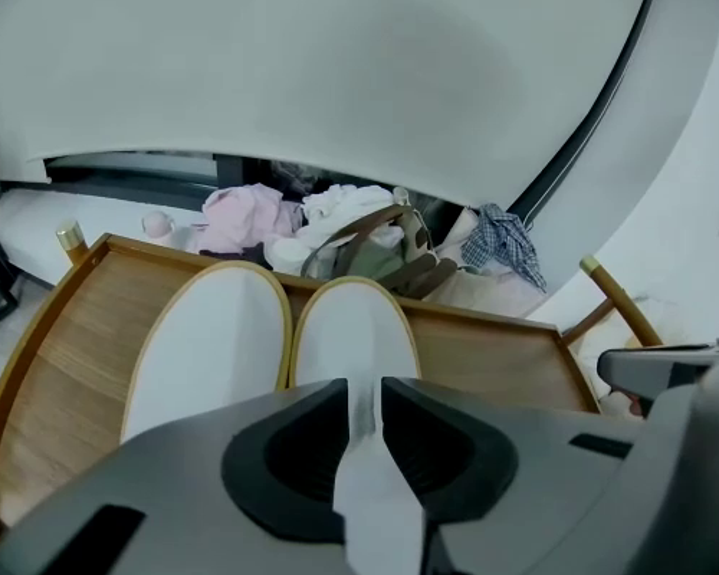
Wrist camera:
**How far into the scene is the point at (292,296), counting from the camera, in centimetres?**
18.9 centimetres

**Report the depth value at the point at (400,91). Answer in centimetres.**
35.1 centimetres

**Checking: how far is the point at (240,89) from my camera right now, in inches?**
12.3 inches

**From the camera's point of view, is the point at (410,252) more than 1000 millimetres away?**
No

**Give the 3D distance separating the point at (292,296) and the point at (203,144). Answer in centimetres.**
50.0 centimetres

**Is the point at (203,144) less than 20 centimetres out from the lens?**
No

